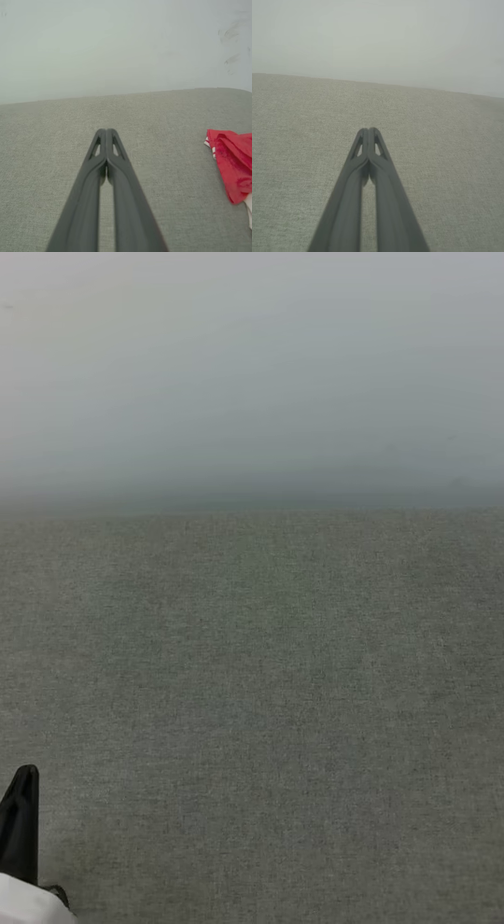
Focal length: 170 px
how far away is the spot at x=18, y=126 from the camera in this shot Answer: ~37.1 cm
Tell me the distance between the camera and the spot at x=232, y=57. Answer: ~61.7 cm
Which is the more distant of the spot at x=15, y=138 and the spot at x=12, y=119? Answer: The spot at x=12, y=119
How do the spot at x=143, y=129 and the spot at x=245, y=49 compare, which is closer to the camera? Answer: The spot at x=143, y=129
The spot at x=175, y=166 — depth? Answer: ~26.6 cm
